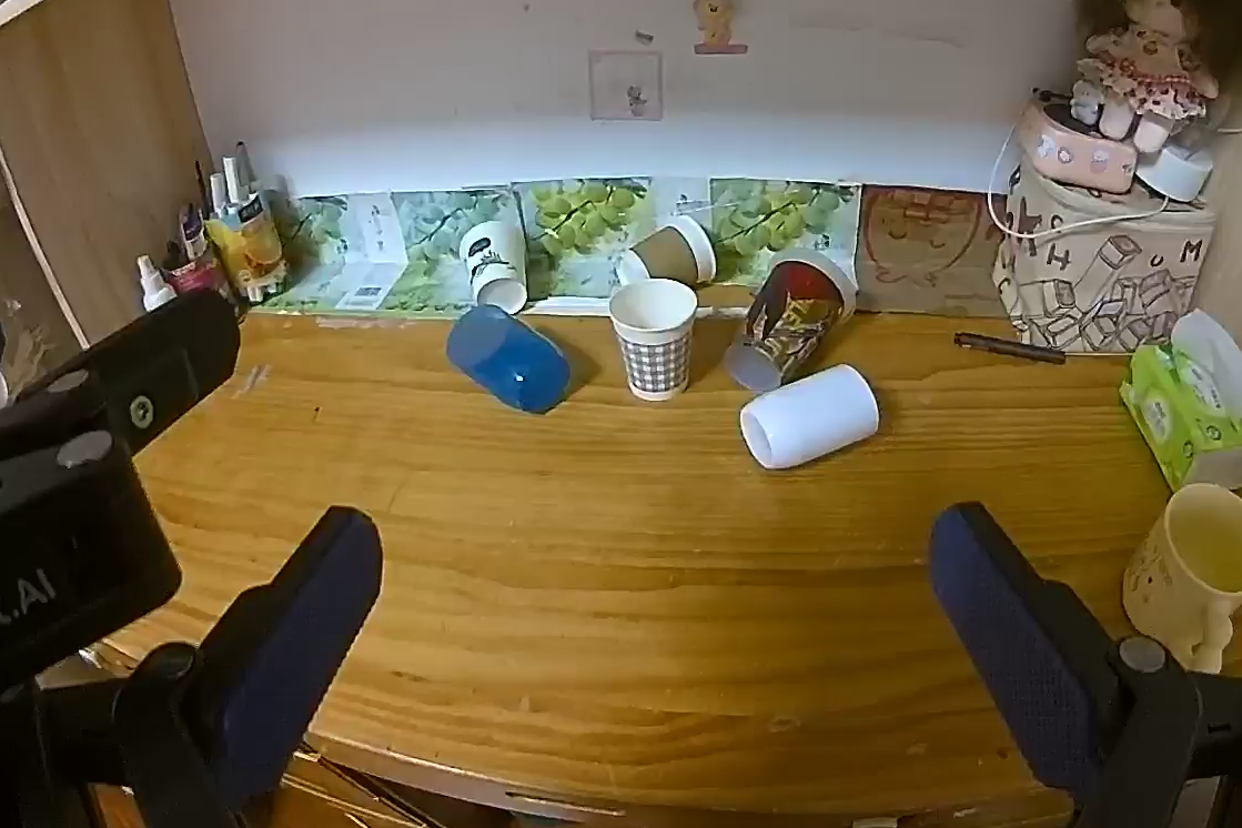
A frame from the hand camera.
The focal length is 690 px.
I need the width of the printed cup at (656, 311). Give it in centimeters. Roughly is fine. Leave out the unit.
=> 6
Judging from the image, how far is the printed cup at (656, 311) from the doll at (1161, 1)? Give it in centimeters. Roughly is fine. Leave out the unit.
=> 51
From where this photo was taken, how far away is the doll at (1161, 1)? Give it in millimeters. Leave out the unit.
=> 412
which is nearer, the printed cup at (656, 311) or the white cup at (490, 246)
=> printed cup
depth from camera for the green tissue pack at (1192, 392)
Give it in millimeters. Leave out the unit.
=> 427
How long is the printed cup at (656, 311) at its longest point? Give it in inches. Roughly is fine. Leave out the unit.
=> 4
